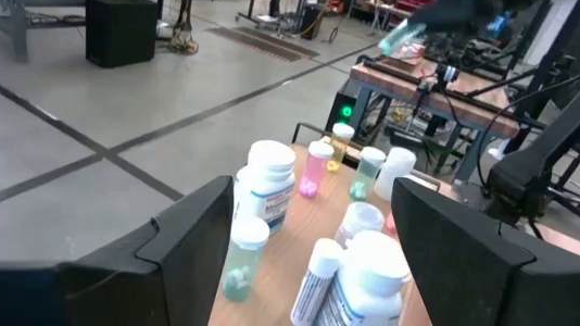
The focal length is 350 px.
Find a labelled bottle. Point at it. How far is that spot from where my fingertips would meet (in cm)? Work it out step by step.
Where the fingertips would meet: at (320, 195), depth: about 11.0 cm
Labelled bottle: at (342, 130), depth: about 45.0 cm
Forward = object depth - fingertip depth = 45.0 - 11.0 = 34.0 cm
Right of the fingertips: about 6.0 cm
Down from the fingertips: about -2.2 cm
Distance = sqrt(forward^2 + right^2 + down^2) = sqrt(34.0^2 + 6.0^2 + (-2.2)^2) = 34.6 cm
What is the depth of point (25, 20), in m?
2.632
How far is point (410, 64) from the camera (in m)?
2.004
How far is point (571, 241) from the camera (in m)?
0.701
